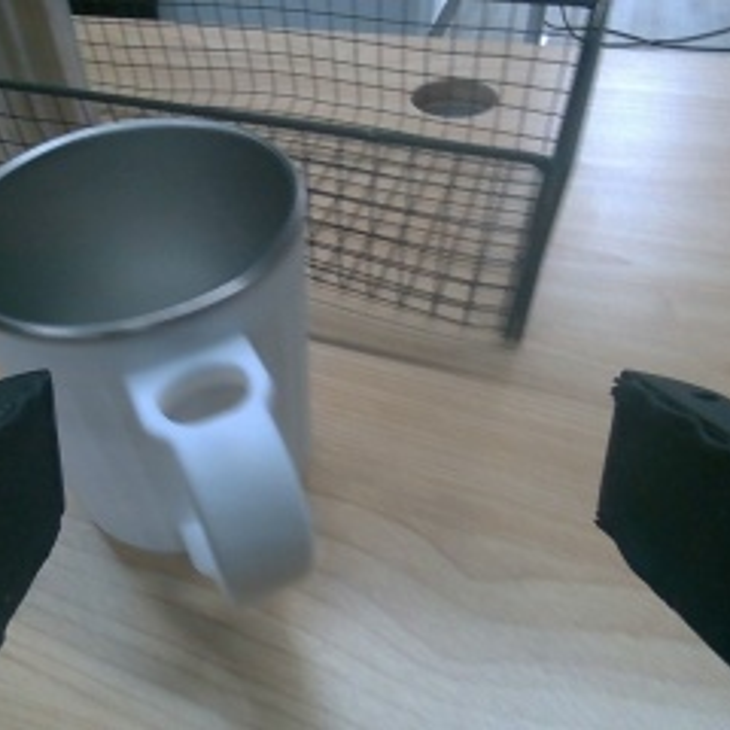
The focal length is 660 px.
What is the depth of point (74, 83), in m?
0.330
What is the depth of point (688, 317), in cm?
25.4
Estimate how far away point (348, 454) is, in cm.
22.5
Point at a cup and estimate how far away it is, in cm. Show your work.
Location: (123, 241)
Endpoints: (121, 123), (128, 543)
Size in the image = √((128 - 121)² + (543 - 123)²) = 420 px
True size ≈ 12.1 cm
Distance = focal length · true size / size in the image = 660 · 12.1 / 420 = 19.0 cm
